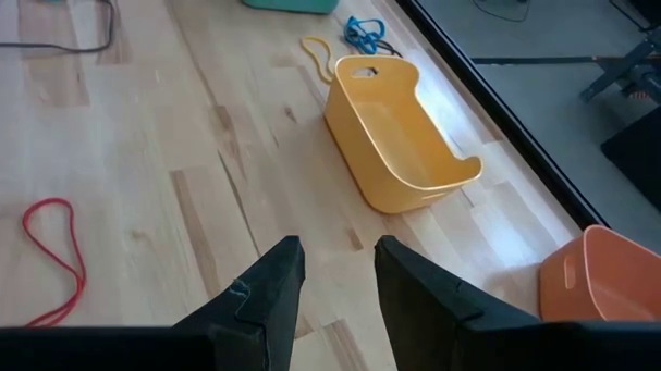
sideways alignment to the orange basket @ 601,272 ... 27 cm right
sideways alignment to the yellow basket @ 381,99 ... 7 cm right
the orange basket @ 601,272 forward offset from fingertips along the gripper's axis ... 20 cm
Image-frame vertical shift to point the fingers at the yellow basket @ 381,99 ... Up
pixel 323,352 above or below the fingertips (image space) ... Below
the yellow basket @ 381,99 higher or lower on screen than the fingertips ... Higher
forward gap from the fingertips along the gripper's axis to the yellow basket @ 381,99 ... 31 cm
